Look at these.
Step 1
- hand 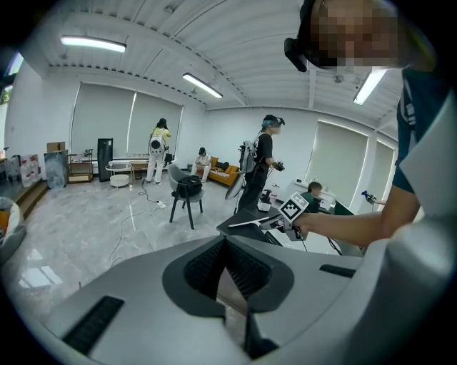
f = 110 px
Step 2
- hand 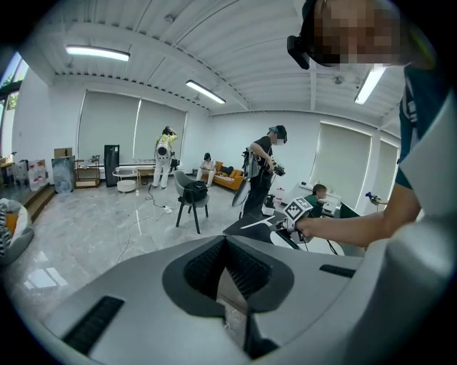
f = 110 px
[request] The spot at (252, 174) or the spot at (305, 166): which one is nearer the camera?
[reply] the spot at (252, 174)
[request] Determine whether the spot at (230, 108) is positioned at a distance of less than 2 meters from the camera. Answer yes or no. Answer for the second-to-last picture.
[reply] no
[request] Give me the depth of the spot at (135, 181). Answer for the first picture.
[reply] 2.34 meters
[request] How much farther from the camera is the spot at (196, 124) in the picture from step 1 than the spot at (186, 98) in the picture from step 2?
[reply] 1.01 meters
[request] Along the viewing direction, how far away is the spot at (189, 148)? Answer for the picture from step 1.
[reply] 4.43 meters
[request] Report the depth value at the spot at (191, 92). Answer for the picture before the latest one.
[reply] 3.07 meters
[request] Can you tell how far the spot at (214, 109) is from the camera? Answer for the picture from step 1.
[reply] 4.07 meters
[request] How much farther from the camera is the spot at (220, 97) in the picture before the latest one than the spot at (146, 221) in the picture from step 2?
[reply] 1.15 meters
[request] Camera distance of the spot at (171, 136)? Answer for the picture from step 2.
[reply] 2.35 meters
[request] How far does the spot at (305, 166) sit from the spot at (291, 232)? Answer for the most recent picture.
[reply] 3.05 meters
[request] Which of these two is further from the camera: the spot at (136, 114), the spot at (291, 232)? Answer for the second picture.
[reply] the spot at (136, 114)
